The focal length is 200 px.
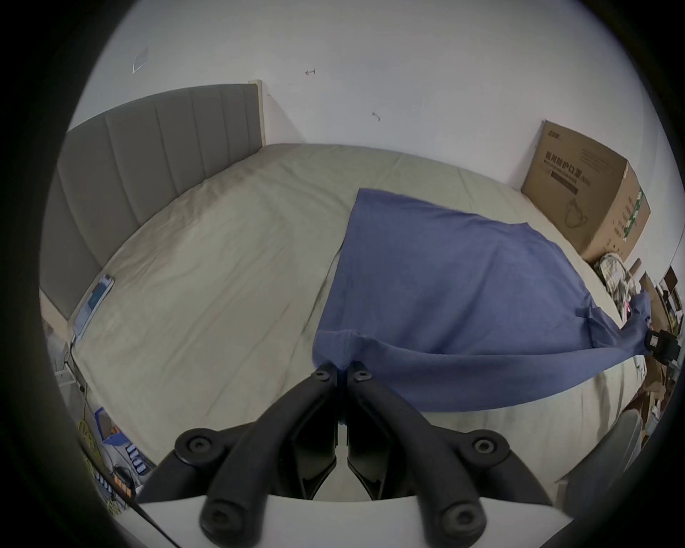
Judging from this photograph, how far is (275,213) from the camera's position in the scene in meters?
0.37

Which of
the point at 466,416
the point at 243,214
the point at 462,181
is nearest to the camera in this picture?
the point at 466,416

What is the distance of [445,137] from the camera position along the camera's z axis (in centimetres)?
77.4

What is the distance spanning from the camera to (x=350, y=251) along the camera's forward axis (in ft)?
0.98

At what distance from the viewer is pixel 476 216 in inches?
15.82

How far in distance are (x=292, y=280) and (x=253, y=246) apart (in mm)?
103

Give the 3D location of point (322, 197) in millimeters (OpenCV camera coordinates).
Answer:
(-45, -171, 425)

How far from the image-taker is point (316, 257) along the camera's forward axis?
29.1cm

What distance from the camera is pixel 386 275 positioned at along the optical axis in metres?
0.27

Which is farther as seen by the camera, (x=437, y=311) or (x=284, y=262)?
(x=284, y=262)

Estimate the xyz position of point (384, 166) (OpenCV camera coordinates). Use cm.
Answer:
(14.6, -38.1, 63.9)

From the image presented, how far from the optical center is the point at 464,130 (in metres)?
0.72

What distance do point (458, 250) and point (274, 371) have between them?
0.33m

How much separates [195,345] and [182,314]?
0.184 feet

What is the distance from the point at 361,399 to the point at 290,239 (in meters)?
0.28

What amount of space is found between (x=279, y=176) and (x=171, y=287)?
0.42 meters

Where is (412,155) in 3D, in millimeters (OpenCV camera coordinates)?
(347, -599, 860)

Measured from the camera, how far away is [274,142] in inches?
36.23

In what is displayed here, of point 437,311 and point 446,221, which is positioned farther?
point 446,221

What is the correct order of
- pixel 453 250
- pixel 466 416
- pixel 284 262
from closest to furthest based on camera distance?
pixel 466 416
pixel 284 262
pixel 453 250

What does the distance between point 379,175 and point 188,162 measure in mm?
620

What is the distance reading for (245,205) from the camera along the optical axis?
0.40 m

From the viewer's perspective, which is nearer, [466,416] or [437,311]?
[466,416]
